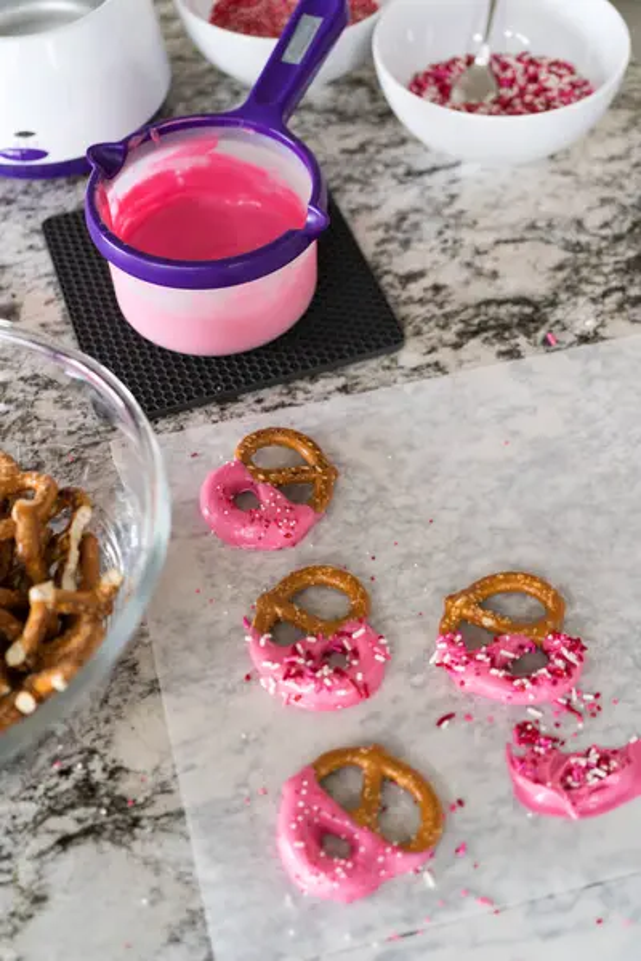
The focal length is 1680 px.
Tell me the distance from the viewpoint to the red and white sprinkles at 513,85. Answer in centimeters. It's roughly 92.5 centimeters from the lens.
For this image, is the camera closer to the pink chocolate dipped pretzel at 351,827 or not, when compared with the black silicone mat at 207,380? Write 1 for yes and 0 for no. 1
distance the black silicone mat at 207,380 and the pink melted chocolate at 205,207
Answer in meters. Close to 0.090 meters.
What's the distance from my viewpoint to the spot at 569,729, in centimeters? About 69.7 centimeters.
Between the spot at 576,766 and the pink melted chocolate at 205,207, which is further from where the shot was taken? That would be the pink melted chocolate at 205,207.
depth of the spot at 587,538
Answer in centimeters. I'd estimate 75.4 centimeters.
